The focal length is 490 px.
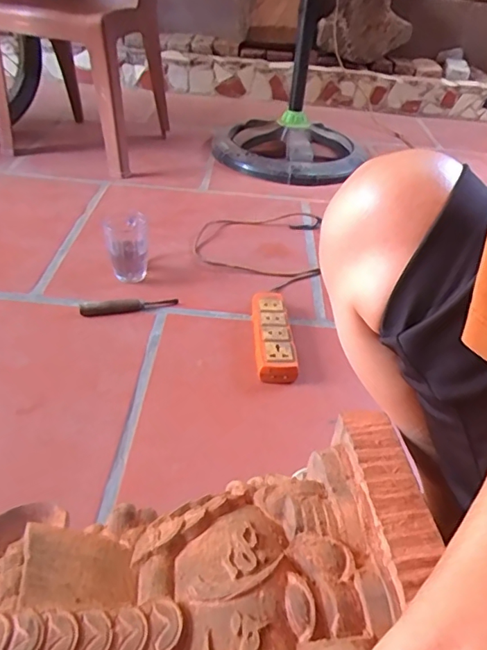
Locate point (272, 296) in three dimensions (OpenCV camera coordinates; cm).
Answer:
(5.2, -5.2, 87.9)

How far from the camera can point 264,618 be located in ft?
0.977

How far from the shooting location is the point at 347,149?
147.6 centimetres

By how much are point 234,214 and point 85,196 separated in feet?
1.221

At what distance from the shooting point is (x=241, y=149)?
1410 mm

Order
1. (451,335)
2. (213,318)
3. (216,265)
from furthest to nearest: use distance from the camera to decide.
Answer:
(216,265), (213,318), (451,335)

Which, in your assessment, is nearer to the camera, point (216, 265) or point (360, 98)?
point (216, 265)

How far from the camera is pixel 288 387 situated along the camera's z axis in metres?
0.741

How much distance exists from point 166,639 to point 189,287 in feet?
2.268

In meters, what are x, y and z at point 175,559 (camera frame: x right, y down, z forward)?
(-0.048, 0.166, 0.346)

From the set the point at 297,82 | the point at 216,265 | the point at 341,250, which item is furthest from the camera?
the point at 297,82

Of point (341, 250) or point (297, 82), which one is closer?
point (341, 250)

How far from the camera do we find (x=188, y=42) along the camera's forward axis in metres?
1.939

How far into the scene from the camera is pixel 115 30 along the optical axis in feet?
3.723

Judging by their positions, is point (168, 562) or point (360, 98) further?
point (360, 98)

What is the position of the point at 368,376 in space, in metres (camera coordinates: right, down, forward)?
(0.097, 0.040, 0.380)

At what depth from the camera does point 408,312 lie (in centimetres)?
31.0

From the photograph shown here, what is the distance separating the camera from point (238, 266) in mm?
1008

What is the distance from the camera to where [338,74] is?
1.951m

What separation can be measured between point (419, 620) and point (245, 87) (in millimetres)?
2047

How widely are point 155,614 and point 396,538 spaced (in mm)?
167

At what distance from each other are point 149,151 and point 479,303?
131.8 cm

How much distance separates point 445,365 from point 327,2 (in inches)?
80.32
